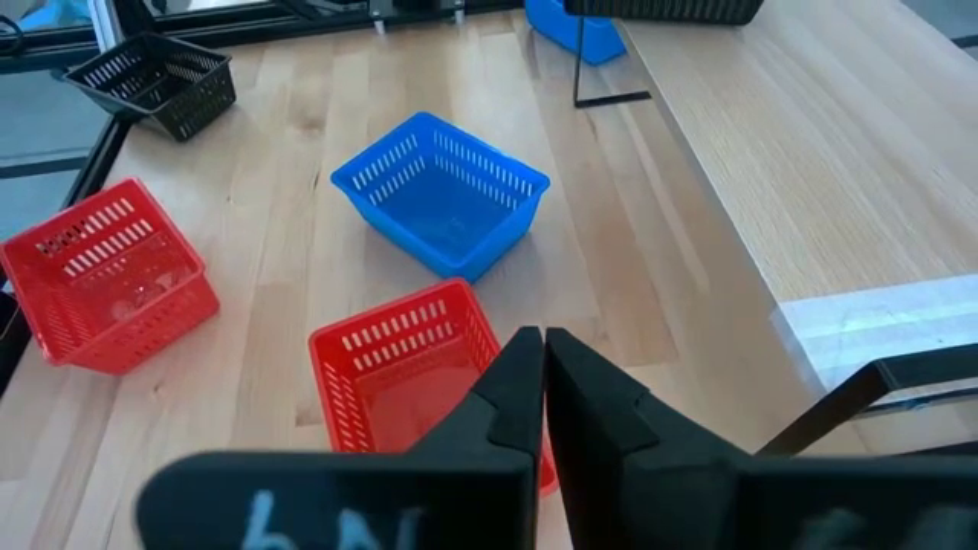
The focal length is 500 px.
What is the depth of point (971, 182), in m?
0.255
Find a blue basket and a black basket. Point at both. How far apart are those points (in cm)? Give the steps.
Blue basket: pixel (443, 193), depth ≈ 46.2 cm
Black basket: pixel (158, 81), depth ≈ 61.4 cm
Gap in the image plane ≈ 40.5 cm
Depth gap = 61.4 - 46.2 = 15.2 cm
Straight-line distance = √(gap in the image plane² + depth gap²) = √(40.5² + 15.2²) = 43.3 cm
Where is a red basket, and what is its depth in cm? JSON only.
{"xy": [103, 268], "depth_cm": 43.7}
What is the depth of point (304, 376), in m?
0.352
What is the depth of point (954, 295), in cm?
21.5
